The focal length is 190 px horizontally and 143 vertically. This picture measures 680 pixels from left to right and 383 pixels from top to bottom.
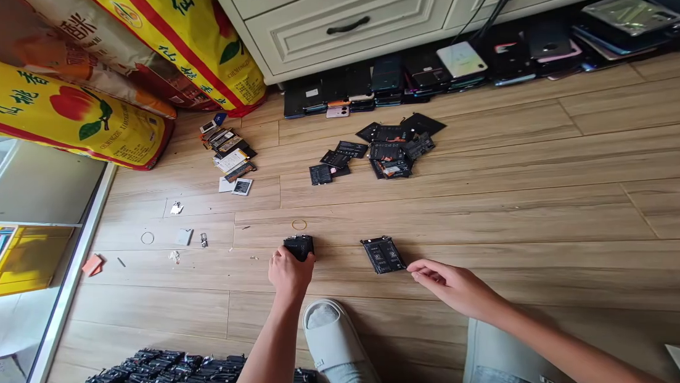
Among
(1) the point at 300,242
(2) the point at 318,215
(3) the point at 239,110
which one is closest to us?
(1) the point at 300,242

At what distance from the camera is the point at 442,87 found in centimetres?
60.3

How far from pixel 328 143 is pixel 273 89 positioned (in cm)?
41.9

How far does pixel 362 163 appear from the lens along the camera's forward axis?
595 millimetres

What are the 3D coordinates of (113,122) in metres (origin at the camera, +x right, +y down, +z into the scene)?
(-0.745, -0.307, 0.495)

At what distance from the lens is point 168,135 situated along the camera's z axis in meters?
0.713

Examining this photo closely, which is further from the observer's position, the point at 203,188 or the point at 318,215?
the point at 203,188

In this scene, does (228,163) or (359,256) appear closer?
(359,256)

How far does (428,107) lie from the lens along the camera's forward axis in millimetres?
634

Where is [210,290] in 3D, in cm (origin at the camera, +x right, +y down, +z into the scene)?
(-38.5, 39.6, 50.0)

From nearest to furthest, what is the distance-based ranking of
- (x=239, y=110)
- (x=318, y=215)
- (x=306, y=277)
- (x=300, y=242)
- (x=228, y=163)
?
(x=306, y=277)
(x=300, y=242)
(x=318, y=215)
(x=228, y=163)
(x=239, y=110)

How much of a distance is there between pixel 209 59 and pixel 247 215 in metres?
0.599

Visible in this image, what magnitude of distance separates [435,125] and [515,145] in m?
0.186

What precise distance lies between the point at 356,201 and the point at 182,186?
651 mm

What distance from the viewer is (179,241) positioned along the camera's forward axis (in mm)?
566

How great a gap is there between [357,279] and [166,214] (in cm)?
72.5

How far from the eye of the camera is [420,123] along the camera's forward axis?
613mm

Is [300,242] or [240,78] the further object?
[240,78]

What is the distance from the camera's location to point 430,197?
21.78 inches

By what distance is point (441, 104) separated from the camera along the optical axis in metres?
0.633

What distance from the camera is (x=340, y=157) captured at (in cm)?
59.2

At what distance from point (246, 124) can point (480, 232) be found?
0.845 meters

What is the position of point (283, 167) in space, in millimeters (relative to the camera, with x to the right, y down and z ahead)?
(-187, -104, 606)
